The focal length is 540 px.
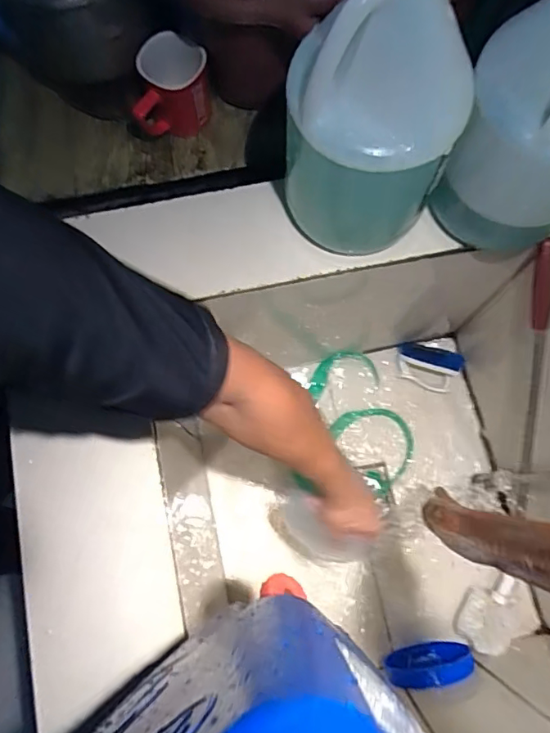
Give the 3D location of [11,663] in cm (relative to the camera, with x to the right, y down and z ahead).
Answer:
(-66.8, 75.6, 137.7)

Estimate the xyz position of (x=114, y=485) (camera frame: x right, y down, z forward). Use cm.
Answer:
(-15.8, 11.7, 53.3)

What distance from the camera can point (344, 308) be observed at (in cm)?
91.5

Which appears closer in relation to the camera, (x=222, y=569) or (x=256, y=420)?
(x=256, y=420)

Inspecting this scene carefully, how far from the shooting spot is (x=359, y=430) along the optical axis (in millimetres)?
919

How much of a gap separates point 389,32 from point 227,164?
1.145ft

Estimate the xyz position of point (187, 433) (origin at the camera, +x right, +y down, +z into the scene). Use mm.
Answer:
(-143, 109, 886)

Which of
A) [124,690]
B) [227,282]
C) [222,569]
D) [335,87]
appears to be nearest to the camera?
[335,87]

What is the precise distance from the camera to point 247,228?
588mm

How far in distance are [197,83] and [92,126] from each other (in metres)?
0.162

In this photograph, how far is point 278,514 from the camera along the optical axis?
0.875m

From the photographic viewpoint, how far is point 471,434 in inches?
34.98

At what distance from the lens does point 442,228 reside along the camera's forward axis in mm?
591

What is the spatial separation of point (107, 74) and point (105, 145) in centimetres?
9.9

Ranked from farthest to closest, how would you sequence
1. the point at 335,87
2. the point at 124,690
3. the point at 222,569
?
the point at 222,569 > the point at 124,690 > the point at 335,87

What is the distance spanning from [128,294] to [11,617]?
4.796 feet

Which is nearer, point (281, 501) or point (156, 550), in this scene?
point (156, 550)

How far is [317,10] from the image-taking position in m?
0.520

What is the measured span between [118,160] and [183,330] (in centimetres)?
46.5

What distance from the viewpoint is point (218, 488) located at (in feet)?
2.902

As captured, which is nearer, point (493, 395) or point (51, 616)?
point (51, 616)

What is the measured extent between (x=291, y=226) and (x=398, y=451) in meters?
0.469

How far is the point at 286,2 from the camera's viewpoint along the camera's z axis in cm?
52.0
